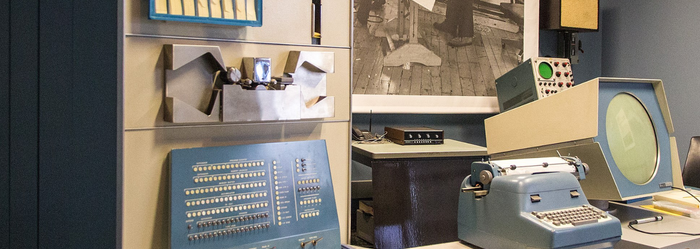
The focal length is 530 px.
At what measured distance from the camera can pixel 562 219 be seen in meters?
1.40

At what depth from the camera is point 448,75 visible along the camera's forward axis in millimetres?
3264

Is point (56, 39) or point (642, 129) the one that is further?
point (642, 129)

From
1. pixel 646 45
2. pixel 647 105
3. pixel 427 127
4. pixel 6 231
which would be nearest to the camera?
pixel 6 231

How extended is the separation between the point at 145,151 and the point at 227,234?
28cm

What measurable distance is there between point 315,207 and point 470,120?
219 centimetres

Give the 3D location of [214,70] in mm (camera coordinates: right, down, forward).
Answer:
(-344, -138, 1373)

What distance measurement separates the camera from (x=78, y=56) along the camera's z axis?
1043 millimetres

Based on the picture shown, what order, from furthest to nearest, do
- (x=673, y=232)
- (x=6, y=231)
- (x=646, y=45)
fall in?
1. (x=646, y=45)
2. (x=673, y=232)
3. (x=6, y=231)

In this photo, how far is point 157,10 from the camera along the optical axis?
4.21ft

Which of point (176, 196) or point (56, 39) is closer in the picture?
point (56, 39)

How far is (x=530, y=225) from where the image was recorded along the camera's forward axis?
1371 millimetres

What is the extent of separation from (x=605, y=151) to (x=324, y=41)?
3.31ft

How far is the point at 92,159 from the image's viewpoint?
1122 mm

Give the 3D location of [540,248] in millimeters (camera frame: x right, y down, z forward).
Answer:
(493, 320, 1350)

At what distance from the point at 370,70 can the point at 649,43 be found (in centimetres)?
254

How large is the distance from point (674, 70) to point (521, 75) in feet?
6.92

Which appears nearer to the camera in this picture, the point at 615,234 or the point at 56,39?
the point at 56,39

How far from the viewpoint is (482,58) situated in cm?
337

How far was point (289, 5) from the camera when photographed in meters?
1.48

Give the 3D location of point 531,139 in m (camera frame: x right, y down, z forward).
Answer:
(0.69, 0.06, 1.98)

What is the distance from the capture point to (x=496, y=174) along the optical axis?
1.51 m

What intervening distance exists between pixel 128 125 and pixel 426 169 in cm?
137
